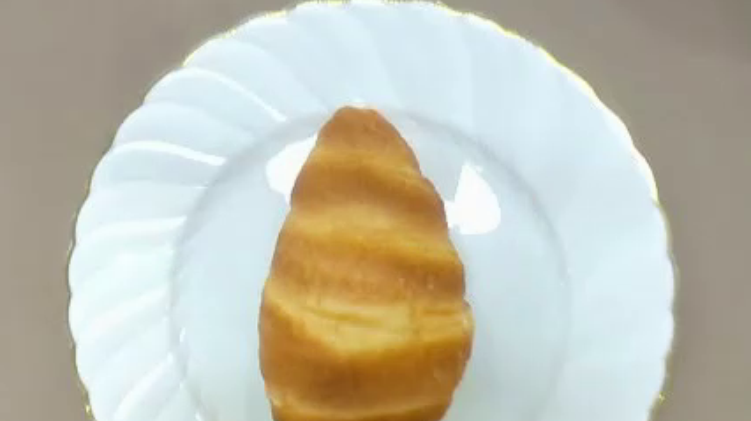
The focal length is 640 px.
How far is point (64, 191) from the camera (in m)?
0.24
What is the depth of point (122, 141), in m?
0.22
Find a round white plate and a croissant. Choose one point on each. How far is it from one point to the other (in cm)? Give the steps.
Round white plate: at (542, 180), depth ≈ 20.7 cm
Croissant: at (365, 321), depth ≈ 18.6 cm
Offset in the image plane ≈ 7.8 cm
Depth offset = 20.7 − 18.6 = 2.1 cm
Straight-line distance = √(offset in the image plane² + depth offset²) = √(7.8² + 2.1²) = 8.1 cm
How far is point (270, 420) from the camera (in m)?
0.24
